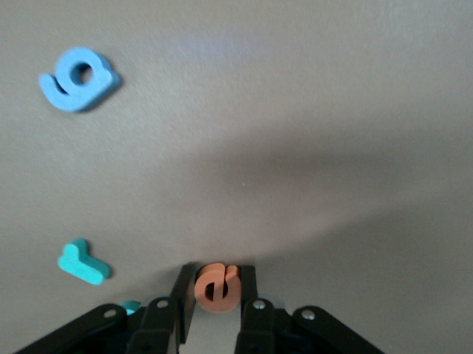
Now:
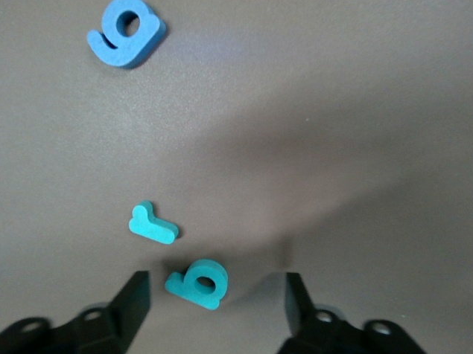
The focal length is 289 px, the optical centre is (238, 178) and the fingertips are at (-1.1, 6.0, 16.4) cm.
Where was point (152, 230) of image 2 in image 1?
[81, 269]
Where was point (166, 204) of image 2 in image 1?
[102, 243]
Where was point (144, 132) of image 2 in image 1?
[86, 172]
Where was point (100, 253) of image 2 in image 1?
[25, 286]
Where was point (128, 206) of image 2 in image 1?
[60, 243]
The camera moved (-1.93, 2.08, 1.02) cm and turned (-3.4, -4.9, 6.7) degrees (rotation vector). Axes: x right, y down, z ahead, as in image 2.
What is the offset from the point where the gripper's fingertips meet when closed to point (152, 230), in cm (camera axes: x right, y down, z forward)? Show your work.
Match in image 1: (81, 269)
Lens distortion: small
Without the rotation = (81, 269) rotated by (3.4, 4.9, -6.7) degrees = (124, 263)
Shift in y = 263 - 230 = 33 px
Pixels from centre = 263 - 178 = 85 px
Depth = (focal length * move down - pixels from centre * move ahead) / shift = (289 * 2.08 - 85 * 1.02) / 33 = (601.12 - 86.7) / 33 = 514.42 / 33 = 15.6 cm
Right of the camera = (x - centre x) * depth / focal length = (152 - 238) * 15.6 / 289 = -4.6 cm
Down from the camera = (y - centre y) * depth / focal length = (230 - 178) * 15.6 / 289 = 2.8 cm
From the fingertips = (right, down, depth) - fingertips = (-4.6, 2.8, 15.6) - (-1.1, 6.0, 16.4) = (-3.5, -3.2, -0.8) cm
Between the fingers? no
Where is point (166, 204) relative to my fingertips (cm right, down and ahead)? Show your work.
Match in image 1: (102, 243)
Lens distortion: small
Without the rotation = (102, 243) rotated by (3.4, 4.9, -6.7) degrees = (140, 237)
Shift in y = 237 - 204 = 33 px
Pixels from centre = 237 - 178 = 59 px
Depth = (focal length * move down - pixels from centre * move ahead) / shift = (289 * 2.08 - 59 * 1.02) / 33 = (601.12 - 60.18) / 33 = 540.94 / 33 = 16.4 cm
Right of the camera = (x - centre x) * depth / focal length = (166 - 238) * 16.4 / 289 = -4.1 cm
Down from the camera = (y - centre y) * depth / focal length = (204 - 178) * 16.4 / 289 = 1.5 cm
From the fingertips = (right, down, depth) - fingertips = (-4.1, 1.5, 16.4) - (-1.1, 6.0, 16.4) = (-3.0, -4.5, 0.0) cm
Between the fingers? no
